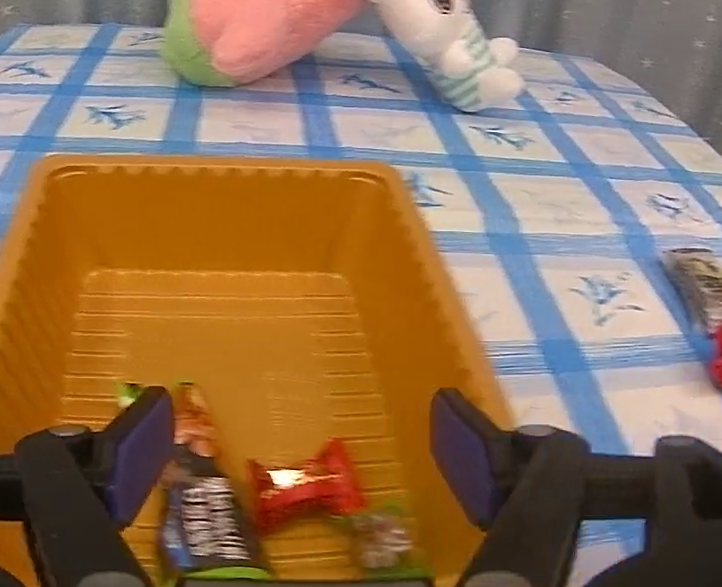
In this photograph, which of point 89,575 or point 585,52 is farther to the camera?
point 585,52

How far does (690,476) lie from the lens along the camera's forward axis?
3.46 inches

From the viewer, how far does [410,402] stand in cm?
30.9

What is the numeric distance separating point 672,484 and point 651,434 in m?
0.289

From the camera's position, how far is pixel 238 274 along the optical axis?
15.56 inches

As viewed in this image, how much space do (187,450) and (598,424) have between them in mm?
217

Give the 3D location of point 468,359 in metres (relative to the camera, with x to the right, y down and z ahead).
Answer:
(0.045, 0.028, 0.276)

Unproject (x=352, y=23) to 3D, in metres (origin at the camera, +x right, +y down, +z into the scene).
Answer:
(-0.007, -0.333, 0.772)

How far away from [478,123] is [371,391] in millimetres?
365

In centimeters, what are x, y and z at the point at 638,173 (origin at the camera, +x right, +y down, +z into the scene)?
(26.5, -10.9, 58.2)

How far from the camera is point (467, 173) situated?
534mm

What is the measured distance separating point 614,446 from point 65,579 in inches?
12.68

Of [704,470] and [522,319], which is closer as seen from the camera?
[704,470]

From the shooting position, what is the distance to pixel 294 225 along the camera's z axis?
391 mm

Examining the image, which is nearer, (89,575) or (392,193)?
(89,575)

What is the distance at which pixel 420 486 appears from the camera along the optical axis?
0.286 m

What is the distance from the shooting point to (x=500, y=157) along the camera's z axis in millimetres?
567

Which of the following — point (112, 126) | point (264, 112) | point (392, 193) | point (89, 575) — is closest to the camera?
point (89, 575)

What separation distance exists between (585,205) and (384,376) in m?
0.276

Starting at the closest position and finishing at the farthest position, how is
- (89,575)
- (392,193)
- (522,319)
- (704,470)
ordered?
(89,575)
(704,470)
(392,193)
(522,319)

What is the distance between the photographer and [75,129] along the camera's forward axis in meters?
0.504

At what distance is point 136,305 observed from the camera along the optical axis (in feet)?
1.185

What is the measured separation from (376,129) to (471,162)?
0.090 m
